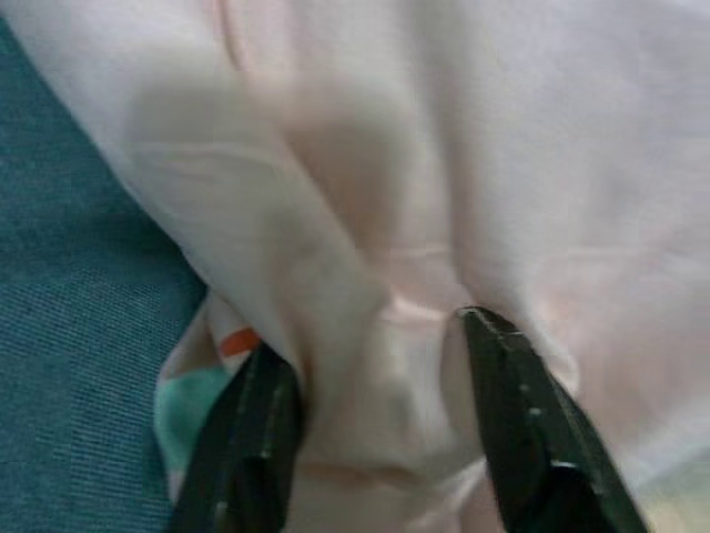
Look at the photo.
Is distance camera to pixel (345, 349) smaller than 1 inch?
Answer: No
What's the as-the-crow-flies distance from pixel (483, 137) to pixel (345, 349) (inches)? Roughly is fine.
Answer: 2 inches
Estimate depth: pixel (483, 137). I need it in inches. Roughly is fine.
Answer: 3 inches
